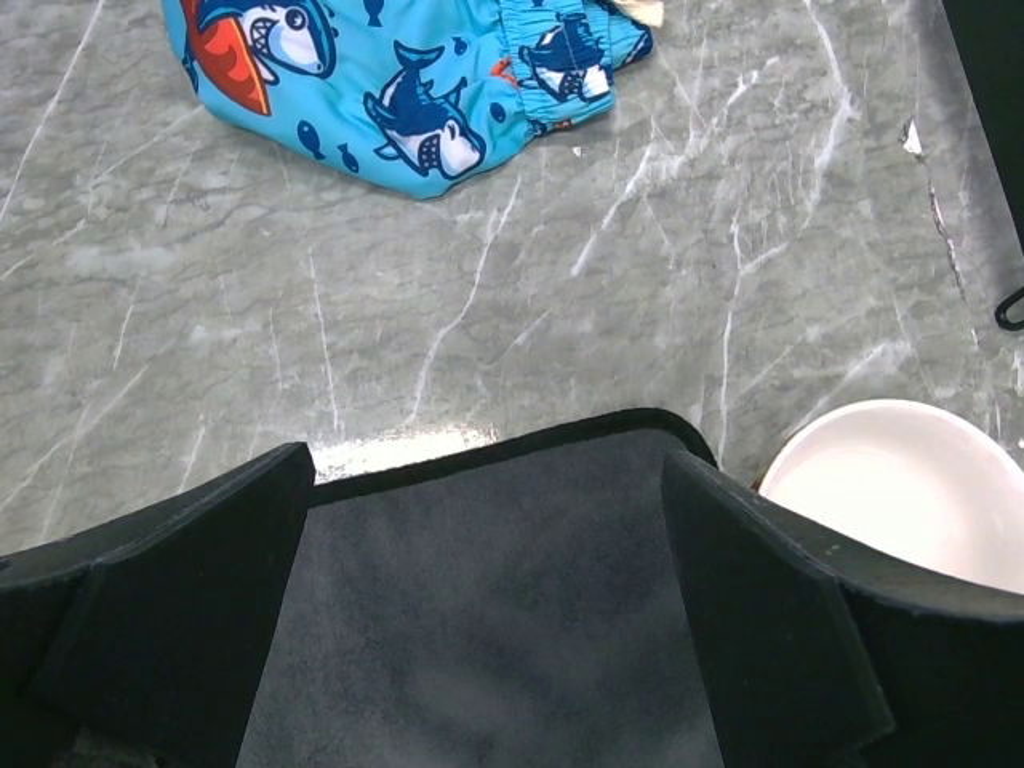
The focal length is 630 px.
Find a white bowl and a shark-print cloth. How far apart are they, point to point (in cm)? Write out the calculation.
White bowl: pixel (898, 476), depth ~ 26.1 cm
Shark-print cloth: pixel (410, 95), depth ~ 29.4 cm
Gap in the image plane ~ 27.4 cm
Depth gap = 29.4 - 26.1 = 3.3 cm
Distance = sqrt(gap in the image plane**2 + depth gap**2) = sqrt(27.4**2 + 3.3**2) = 27.6 cm
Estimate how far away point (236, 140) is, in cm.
31.0
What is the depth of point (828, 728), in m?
0.073
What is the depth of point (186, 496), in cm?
10.8
